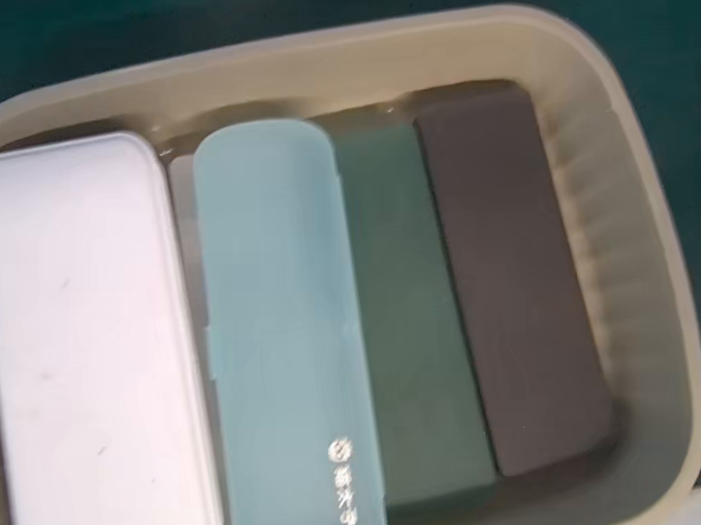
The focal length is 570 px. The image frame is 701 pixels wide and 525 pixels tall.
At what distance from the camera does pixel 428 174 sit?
31.2cm

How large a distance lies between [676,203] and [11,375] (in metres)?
0.374

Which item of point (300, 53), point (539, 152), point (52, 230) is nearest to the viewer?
point (52, 230)

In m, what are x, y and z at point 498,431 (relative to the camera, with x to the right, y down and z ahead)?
(0.074, 0.081, 0.301)

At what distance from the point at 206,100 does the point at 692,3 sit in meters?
0.311

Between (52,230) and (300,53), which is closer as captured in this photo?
(52,230)

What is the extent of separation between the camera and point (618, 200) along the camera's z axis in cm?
30.4

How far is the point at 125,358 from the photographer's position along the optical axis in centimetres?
25.5

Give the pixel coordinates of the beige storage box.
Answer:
(671, 285)

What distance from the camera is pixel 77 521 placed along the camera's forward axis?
245mm

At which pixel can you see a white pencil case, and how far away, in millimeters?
(90,363), 253 millimeters

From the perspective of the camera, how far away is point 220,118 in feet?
1.002

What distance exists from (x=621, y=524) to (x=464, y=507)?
7.1 cm

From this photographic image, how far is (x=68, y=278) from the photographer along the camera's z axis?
0.256 metres

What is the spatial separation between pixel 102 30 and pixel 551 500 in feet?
1.156

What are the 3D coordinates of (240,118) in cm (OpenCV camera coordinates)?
(-6.2, -7.5, 30.9)

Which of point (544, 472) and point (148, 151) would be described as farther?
point (544, 472)

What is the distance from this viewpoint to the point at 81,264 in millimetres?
257

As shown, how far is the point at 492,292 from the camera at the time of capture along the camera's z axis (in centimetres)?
30.8
